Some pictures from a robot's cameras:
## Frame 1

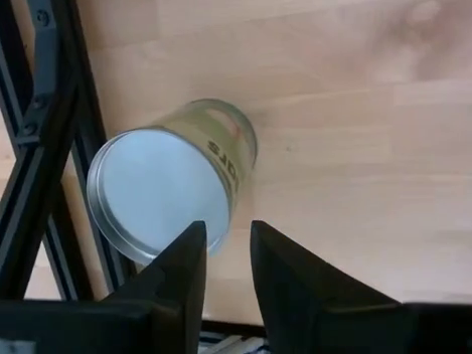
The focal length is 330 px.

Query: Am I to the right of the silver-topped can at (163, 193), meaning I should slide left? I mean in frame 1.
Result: yes
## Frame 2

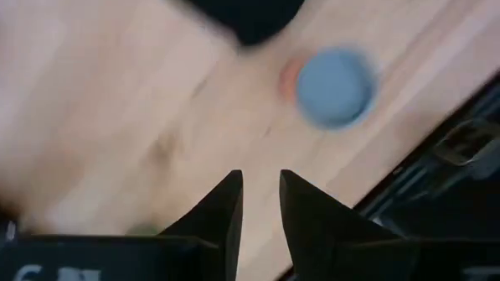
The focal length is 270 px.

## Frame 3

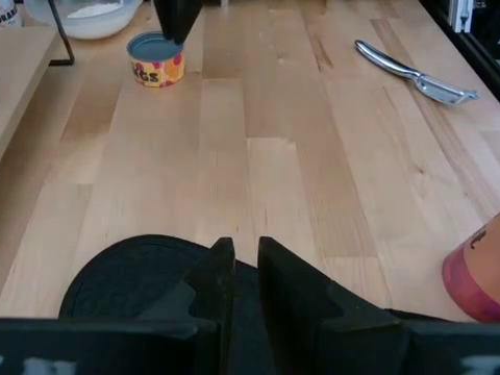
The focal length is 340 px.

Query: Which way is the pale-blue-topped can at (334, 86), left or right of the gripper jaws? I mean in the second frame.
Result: The answer is right.
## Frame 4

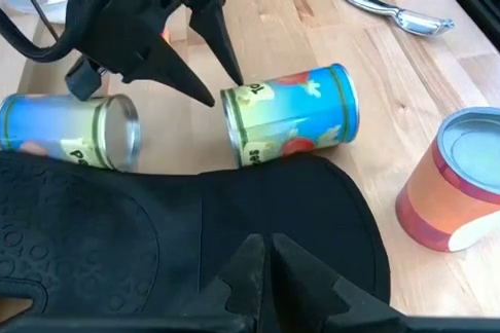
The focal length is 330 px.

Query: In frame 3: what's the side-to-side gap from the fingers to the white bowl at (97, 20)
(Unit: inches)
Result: Something like 6.2 in left.
